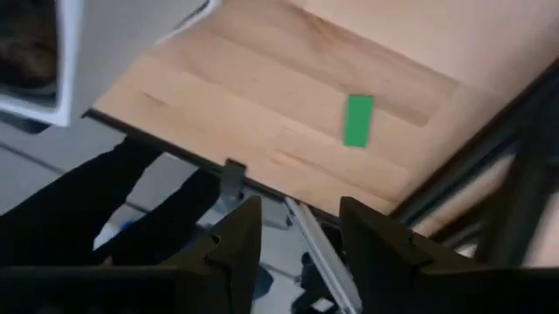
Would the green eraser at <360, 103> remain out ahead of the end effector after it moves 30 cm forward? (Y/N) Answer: N.
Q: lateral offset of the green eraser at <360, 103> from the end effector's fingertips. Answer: 0.057 m right.
